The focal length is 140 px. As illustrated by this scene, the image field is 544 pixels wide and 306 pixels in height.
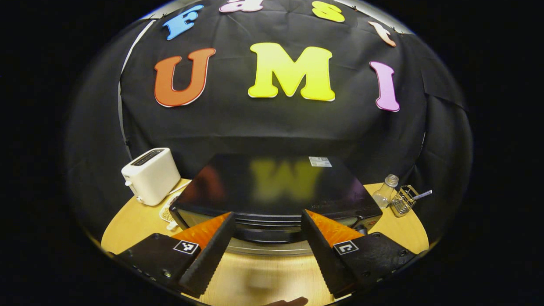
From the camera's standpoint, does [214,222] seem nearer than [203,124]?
Yes

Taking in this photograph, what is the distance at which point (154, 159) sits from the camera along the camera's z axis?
35.4cm

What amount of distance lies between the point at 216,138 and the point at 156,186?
13.20 inches

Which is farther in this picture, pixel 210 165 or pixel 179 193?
pixel 179 193

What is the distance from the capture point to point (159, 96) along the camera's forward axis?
17.65 inches

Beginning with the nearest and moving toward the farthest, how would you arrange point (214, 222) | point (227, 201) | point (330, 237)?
point (330, 237) < point (214, 222) < point (227, 201)

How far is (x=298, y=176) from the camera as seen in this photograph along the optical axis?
247 mm

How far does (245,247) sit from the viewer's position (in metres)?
0.20

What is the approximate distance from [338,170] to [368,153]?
0.47 meters

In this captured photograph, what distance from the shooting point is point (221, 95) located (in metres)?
0.50

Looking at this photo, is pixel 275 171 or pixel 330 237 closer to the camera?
pixel 330 237

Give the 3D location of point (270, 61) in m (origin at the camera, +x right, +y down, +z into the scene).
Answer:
(-0.008, -0.427, 0.462)

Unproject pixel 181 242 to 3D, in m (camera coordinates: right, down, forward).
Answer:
(-0.062, 0.070, 0.062)

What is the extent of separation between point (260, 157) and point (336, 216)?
8.76 inches

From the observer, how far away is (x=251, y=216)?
0.15 meters

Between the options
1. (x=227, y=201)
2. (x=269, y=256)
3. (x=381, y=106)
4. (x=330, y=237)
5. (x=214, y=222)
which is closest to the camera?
(x=330, y=237)

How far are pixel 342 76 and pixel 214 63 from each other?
21.76 inches

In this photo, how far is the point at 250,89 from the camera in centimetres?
50.3

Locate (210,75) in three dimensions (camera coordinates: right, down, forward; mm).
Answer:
(-257, -370, 460)

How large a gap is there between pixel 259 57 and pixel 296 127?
0.38 metres

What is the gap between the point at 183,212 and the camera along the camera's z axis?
152 mm

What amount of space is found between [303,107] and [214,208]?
1.676ft

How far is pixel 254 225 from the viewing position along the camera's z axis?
149 mm
